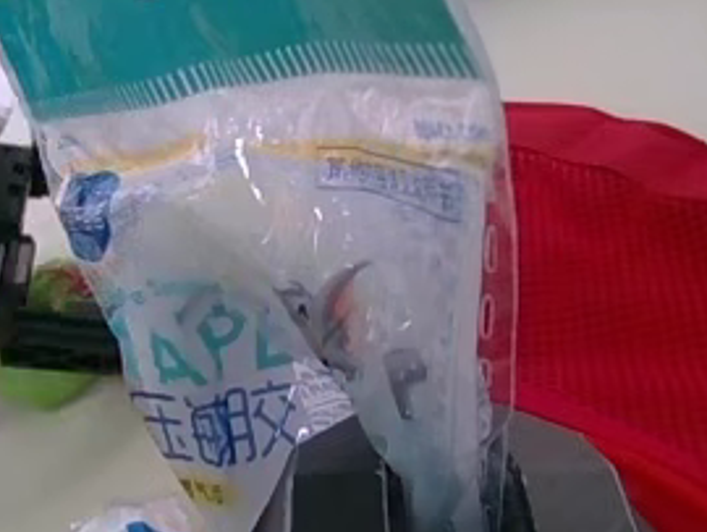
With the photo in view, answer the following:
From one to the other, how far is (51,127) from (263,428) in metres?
0.042

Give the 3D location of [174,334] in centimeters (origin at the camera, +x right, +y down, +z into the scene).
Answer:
(-1.9, 0.7, 10.9)

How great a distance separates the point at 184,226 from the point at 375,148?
2.4 cm

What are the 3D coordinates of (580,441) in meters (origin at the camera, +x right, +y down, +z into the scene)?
(0.018, 0.014, 0.083)

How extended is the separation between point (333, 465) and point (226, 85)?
0.132 feet

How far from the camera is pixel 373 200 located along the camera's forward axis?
0.087m

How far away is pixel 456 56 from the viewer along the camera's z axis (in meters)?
0.084

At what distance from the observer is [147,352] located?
11.2 centimetres

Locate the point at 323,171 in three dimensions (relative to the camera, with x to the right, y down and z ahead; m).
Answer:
(-0.003, -0.008, 0.092)

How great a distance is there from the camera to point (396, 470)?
0.079 meters

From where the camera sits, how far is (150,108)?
4.22 inches

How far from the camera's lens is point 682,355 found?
0.281 meters

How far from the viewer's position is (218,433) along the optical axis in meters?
0.110

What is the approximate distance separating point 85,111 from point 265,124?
1.02 inches

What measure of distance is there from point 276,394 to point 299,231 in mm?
20

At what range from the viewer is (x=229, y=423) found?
10.9cm

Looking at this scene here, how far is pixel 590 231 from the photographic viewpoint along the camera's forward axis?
33.5 centimetres
